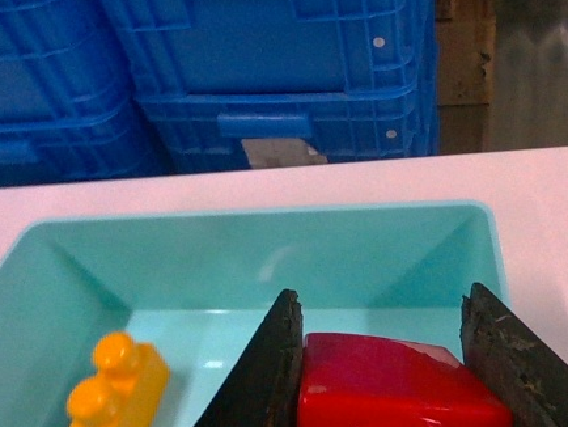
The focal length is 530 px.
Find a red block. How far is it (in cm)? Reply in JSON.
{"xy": [399, 414], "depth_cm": 7.7}
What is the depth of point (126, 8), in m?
0.519
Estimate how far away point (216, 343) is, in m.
0.386
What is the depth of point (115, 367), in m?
0.322
